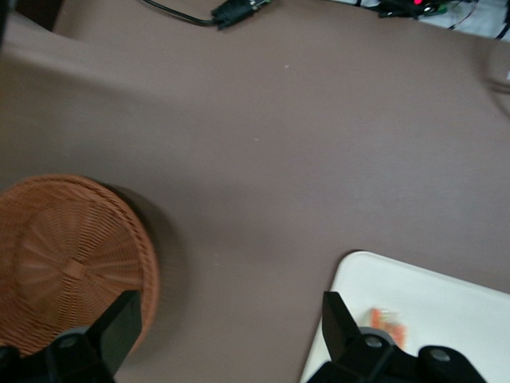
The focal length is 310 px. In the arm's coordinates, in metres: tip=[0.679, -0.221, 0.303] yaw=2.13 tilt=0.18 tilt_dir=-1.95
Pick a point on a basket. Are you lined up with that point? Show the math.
Basket: at (68, 255)
Going straight down, the gripper lands at: (269, 226)
Error right in the image ≈ -0.311 m
Error up in the image ≈ -0.045 m
Image right, in the arm's axes = (cos(yaw), sin(yaw)) = (cos(2.13), sin(2.13)) = (-0.531, 0.848)
Image up, in the arm's axes = (-sin(yaw), cos(yaw)) = (-0.848, -0.531)
Move = error right * image right + error up * image up = -0.311 * (-0.531, 0.848) + (-0.045) * (-0.848, -0.531) = (0.203, -0.240) m
Goal = tip + move = (0.679, -0.221) + (0.203, -0.240) = (0.882, -0.461) m
Distance to move = sqrt(0.203^2 + (-0.240)^2) = 0.314 m
Lined up (within 0.02 m)? 0.314 >= 0.02, so no
